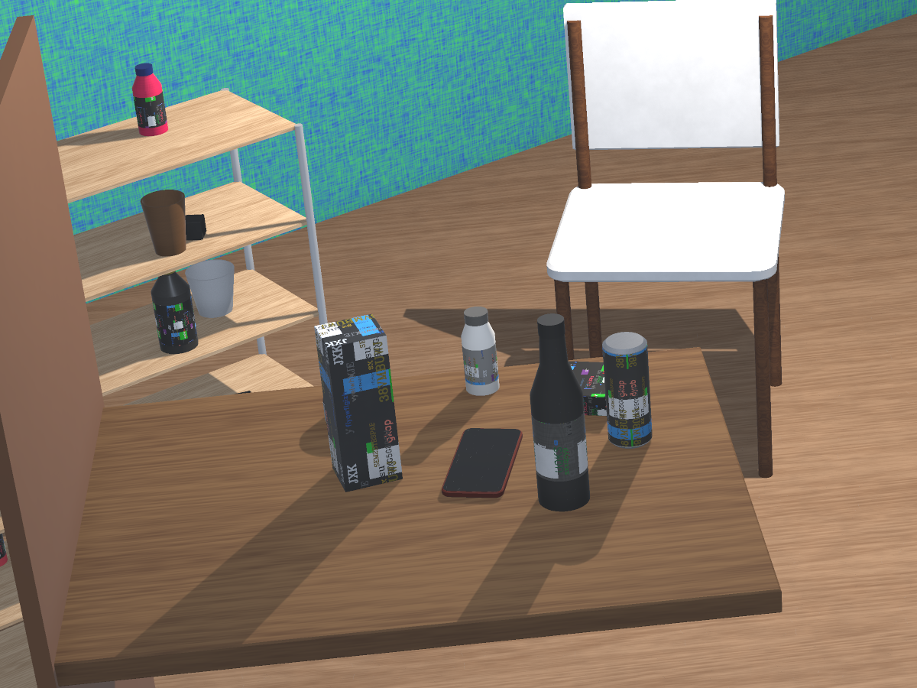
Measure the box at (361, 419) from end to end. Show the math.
True size ≈ 20.3 cm
Edges: (348, 319), (370, 486)
Size in the image = √((370 - 348)² + (486 - 319)²) = 168 px
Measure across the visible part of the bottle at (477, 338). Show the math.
True size ≈ 11.5 cm
Edges: (475, 306), (483, 394)
Size in the image = √((483 - 475)² + (394 - 306)²) = 88 px
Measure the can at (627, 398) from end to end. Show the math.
True size ≈ 14.1 cm
Edges: (624, 332), (631, 448)
Size in the image = √((631 - 624)² + (448 - 332)²) = 116 px
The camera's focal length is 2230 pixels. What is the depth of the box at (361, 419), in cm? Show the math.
Depth = focal length · true size / size in the image = 2230 · 20.3 / 168 = 269.5 cm
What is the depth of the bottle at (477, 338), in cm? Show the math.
Depth = focal length · true size / size in the image = 2230 · 11.5 / 88 = 291.4 cm
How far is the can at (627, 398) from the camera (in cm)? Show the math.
Depth = focal length · true size / size in the image = 2230 · 14.1 / 116 = 271.1 cm
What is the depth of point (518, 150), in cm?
602.2
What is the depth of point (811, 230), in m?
5.413
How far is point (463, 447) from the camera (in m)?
2.684
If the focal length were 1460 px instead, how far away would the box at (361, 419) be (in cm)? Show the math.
Depth = focal length · true size / size in the image = 1460 · 20.3 / 168 = 176.4 cm
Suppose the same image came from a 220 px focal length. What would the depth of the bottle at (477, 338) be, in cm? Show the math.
Depth = focal length · true size / size in the image = 220 · 11.5 / 88 = 28.8 cm
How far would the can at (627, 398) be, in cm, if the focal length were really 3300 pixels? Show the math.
Depth = focal length · true size / size in the image = 3300 · 14.1 / 116 = 401.1 cm
